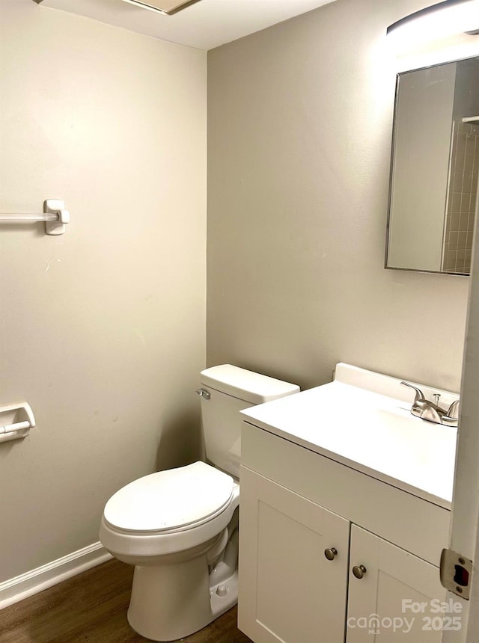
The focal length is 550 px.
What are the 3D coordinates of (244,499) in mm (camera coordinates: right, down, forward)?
(15, 543, 1660)

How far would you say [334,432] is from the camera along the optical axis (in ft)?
5.22

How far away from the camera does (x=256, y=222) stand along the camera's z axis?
7.17ft

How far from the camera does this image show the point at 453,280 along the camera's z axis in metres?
1.59

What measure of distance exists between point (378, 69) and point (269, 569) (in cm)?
154

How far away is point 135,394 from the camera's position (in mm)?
2307

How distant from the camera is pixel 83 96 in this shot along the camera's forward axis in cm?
197

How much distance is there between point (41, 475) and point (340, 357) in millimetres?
1206

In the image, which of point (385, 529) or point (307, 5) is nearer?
point (385, 529)

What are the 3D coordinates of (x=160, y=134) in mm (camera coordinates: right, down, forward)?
(-320, -757, 2211)

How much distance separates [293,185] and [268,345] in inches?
25.1

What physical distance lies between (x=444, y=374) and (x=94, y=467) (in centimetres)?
141

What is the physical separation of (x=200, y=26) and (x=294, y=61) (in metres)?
0.38

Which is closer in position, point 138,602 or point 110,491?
point 138,602

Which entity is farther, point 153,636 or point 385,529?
point 153,636

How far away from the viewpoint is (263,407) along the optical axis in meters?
1.65

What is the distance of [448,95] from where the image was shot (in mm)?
1521

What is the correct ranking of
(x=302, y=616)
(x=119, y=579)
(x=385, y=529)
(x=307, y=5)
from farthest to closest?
(x=119, y=579) → (x=307, y=5) → (x=302, y=616) → (x=385, y=529)

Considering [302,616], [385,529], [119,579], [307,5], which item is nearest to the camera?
[385,529]

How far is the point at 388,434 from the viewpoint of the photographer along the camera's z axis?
1619mm

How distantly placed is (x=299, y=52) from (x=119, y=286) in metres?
1.10

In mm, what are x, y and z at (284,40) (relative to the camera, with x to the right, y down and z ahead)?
(161, -1017, 1975)

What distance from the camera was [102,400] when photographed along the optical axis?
2205mm
